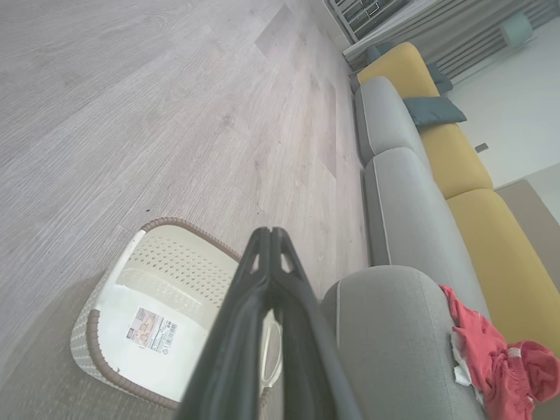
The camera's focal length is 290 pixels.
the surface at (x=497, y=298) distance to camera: 1.47 m
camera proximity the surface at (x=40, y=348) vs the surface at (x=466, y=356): the surface at (x=40, y=348)
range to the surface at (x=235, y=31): 1.26 m
